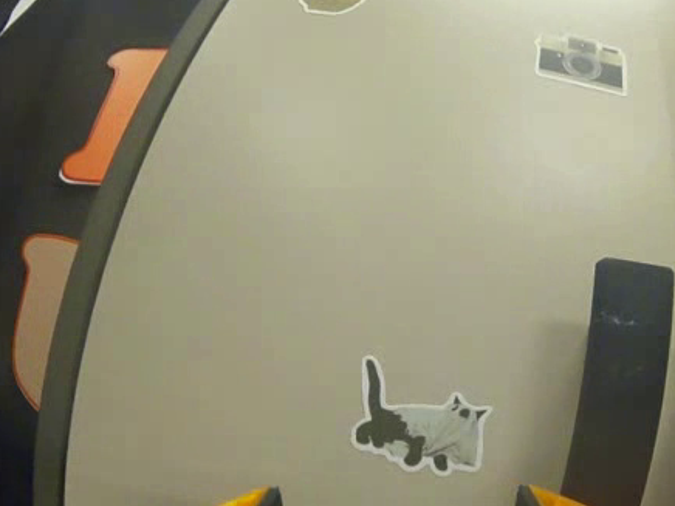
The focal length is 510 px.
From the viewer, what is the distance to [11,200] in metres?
0.651

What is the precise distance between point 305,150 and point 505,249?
0.321 feet

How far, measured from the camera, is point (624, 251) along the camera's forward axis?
0.626 ft

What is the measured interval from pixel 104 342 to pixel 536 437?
0.596 feet

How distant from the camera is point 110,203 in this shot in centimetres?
21.0

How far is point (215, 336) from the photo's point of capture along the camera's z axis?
7.46 inches

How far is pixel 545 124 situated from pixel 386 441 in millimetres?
174

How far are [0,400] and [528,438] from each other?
2.463 ft

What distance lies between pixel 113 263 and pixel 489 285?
0.523 feet

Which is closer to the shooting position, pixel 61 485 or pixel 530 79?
pixel 61 485

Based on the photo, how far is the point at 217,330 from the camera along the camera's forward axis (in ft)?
0.624

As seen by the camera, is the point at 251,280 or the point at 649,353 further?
the point at 251,280

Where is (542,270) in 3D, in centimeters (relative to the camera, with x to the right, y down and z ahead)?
(8.4, 0.8, 19.0)

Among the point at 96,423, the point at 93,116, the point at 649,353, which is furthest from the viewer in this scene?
the point at 93,116

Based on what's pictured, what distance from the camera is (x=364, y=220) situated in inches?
7.89

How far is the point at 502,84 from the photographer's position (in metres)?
0.219

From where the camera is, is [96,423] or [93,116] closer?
[96,423]

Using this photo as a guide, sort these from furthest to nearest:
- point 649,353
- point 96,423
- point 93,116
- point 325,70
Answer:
point 93,116, point 325,70, point 96,423, point 649,353

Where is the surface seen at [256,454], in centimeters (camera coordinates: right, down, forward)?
(-3.3, 8.7, 17.5)

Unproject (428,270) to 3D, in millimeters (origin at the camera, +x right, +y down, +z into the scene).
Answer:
(36, 8, 193)

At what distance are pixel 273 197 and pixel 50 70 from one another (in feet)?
2.570

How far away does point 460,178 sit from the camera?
204mm

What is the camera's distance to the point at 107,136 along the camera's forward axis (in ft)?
2.233
